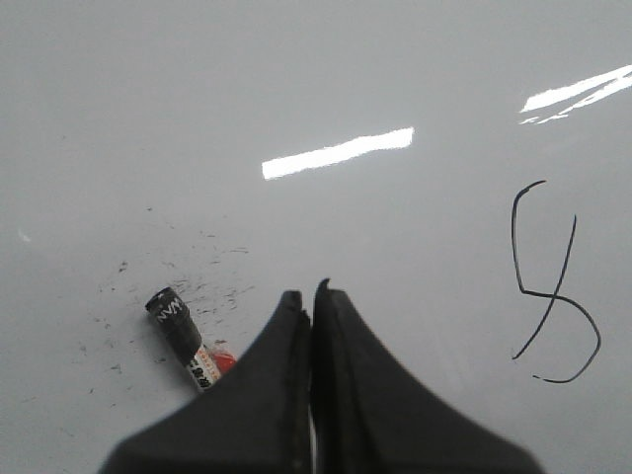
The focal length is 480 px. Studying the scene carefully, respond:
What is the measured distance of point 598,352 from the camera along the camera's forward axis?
0.38m

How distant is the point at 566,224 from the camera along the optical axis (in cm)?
37.0

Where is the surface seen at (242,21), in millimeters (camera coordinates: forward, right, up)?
(330, -51, 131)

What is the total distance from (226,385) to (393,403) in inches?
1.02

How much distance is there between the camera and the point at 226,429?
6.2 cm

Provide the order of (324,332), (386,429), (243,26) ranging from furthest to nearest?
(243,26) → (324,332) → (386,429)

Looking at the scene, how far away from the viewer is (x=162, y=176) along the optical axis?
0.33 metres

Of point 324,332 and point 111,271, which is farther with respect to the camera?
point 111,271

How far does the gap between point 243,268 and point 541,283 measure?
0.735 ft

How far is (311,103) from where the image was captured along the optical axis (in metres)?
0.34

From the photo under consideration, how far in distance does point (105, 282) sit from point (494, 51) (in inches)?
12.50

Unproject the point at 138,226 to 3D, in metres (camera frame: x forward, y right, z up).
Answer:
(0.324, -0.119, -0.008)

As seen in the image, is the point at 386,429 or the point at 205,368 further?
the point at 205,368

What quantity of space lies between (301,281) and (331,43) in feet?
0.55

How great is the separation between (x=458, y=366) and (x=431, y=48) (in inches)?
9.20

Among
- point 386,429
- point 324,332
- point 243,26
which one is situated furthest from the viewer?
point 243,26

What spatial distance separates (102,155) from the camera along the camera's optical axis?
319mm

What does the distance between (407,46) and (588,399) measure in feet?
0.99

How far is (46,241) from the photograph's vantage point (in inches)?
12.44

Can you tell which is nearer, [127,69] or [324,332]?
[324,332]

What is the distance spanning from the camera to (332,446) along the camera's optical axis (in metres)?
0.08

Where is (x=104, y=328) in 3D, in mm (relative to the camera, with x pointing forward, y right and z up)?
(322, -141, -75)

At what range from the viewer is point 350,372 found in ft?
0.27
